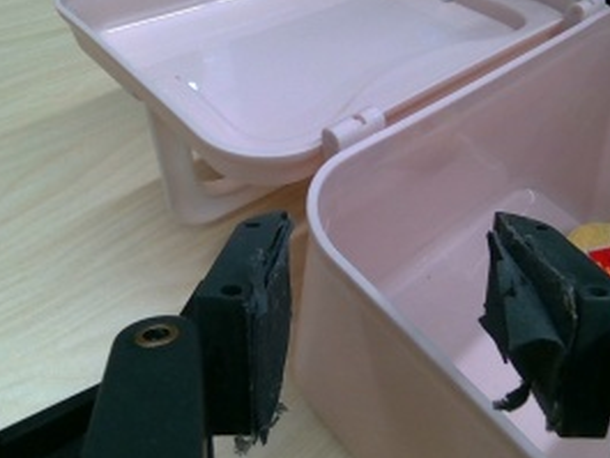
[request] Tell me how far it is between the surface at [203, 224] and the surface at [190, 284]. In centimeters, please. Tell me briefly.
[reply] Somewhere around 3.8 centimetres.
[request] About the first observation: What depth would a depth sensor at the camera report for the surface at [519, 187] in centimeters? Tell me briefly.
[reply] About 30.0 centimetres from the camera.
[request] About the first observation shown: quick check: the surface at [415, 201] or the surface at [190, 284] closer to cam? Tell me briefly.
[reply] The surface at [415, 201] is the nearer one.
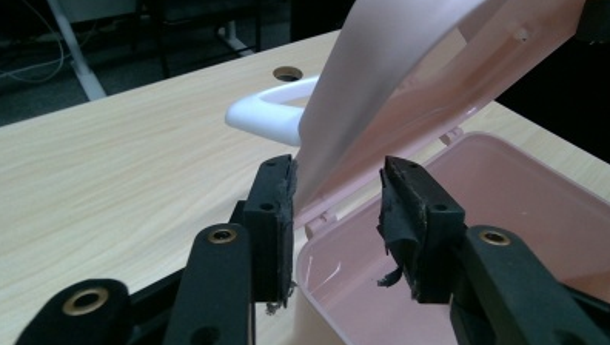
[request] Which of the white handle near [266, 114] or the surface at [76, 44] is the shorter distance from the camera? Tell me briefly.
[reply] The white handle near [266, 114] is in front.
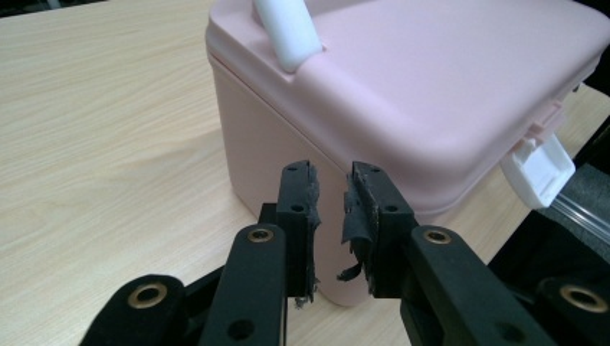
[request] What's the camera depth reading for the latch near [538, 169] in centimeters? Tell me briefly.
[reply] Close to 16.9 centimetres.
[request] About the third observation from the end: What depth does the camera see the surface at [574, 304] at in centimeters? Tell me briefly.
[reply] Roughly 7.2 centimetres from the viewpoint.
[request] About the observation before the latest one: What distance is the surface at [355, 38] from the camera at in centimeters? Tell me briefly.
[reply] 7.4 centimetres.
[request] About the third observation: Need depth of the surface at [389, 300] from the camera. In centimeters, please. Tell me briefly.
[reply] It's roughly 22.0 centimetres from the lens.
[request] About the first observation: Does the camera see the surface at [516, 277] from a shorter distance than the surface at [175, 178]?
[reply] yes
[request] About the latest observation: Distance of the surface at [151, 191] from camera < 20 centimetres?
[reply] no
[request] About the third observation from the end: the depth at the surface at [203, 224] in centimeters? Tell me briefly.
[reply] Its depth is about 28.4 centimetres.
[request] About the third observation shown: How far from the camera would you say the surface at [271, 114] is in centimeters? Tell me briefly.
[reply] The camera is 15.0 centimetres from the surface at [271, 114].
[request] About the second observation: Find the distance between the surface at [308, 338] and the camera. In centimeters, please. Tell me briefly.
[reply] The depth is 21.5 centimetres.
